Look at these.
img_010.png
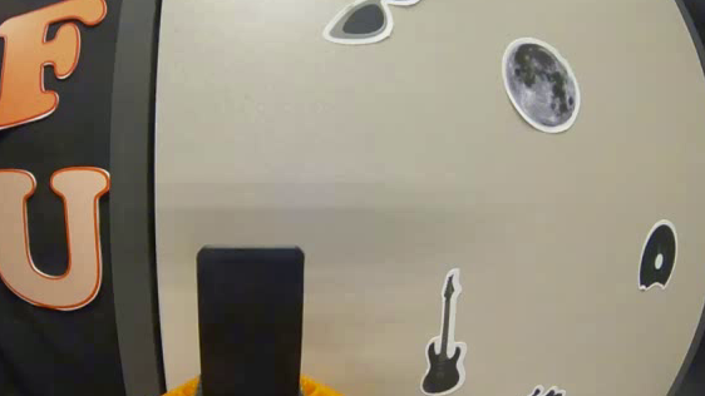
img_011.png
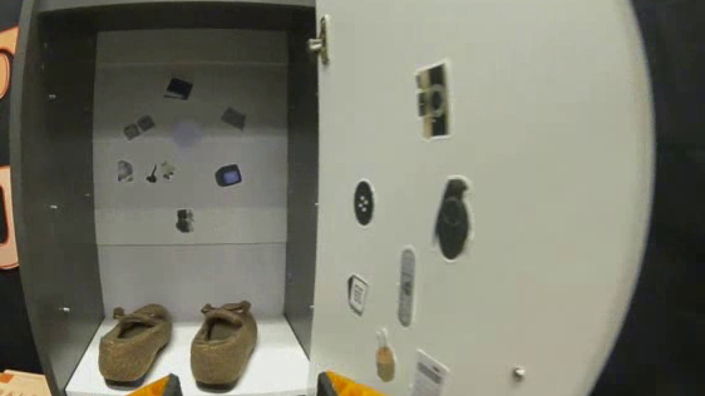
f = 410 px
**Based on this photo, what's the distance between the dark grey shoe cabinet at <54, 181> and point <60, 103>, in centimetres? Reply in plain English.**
~12.2 centimeters

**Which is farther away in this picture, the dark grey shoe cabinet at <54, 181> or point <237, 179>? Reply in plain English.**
Point <237, 179>.

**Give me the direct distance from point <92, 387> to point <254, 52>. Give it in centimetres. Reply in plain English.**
Best guess: 66.1 centimeters.

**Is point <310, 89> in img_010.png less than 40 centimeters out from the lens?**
yes

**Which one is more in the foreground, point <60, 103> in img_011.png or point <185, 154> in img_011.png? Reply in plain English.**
Going with point <60, 103> in img_011.png.

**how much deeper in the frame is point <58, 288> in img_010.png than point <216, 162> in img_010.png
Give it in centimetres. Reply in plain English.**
Point <58, 288> in img_010.png is farther by 31.4 centimeters.

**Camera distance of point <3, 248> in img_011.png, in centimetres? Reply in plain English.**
I'd say 69.8 centimeters.

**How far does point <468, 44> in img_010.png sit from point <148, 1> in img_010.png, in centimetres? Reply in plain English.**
The distance is about 15.3 centimeters.

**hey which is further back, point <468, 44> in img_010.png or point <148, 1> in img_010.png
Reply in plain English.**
Point <468, 44> in img_010.png, I'd say.

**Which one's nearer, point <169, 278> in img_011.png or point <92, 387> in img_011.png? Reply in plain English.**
point <92, 387> in img_011.png

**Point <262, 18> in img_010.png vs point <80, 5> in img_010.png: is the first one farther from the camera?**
no

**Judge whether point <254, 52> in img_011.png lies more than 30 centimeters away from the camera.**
yes

